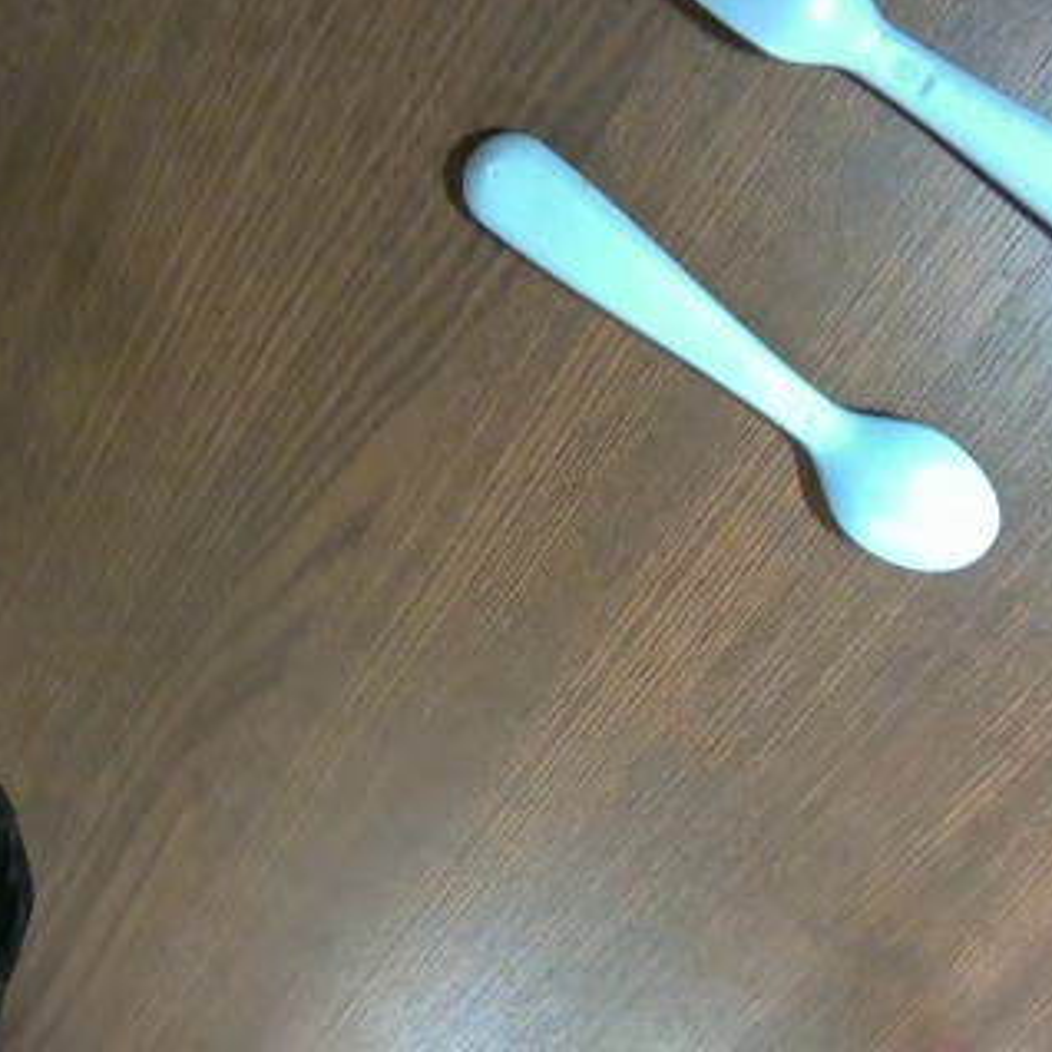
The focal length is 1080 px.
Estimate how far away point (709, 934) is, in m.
0.32
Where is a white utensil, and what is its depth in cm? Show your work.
Position in the image: (908, 491)
Edges: (466, 173), (983, 548)
Apparent size = √((983 − 466)² + (548 − 173)²) = 639 px
True size ≈ 15.5 cm
Distance = focal length × true size / apparent size = 1080 × 15.5 / 639 = 26.2 cm
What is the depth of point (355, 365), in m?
0.26
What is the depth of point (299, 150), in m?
0.24
